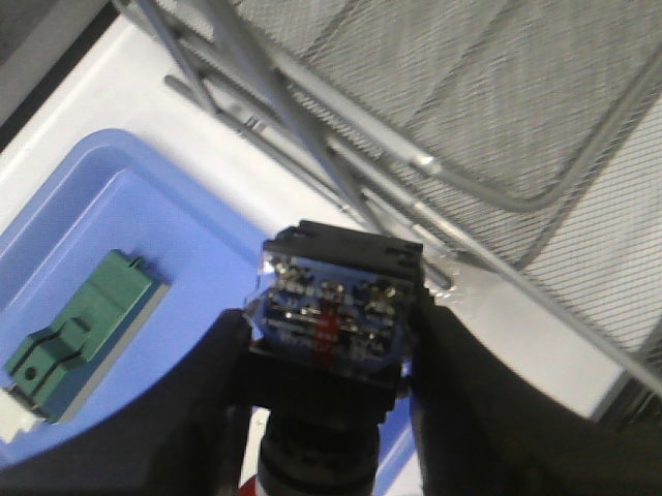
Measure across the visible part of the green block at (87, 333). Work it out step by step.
True size ≈ 4.9 cm
Edges: (61, 312), (115, 357)
Size in pixels = √((115 − 61)² + (357 − 312)²) = 70 px
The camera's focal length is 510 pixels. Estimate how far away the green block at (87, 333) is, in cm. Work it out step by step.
Depth = focal length × true size / size in pixels = 510 × 4.9 / 70 = 35.7 cm
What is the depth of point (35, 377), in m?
0.339
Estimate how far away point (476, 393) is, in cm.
7.9
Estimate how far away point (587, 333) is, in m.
0.225
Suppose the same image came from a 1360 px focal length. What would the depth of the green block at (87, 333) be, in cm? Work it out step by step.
Depth = focal length × true size / size in pixels = 1360 × 4.9 / 70 = 95.2 cm
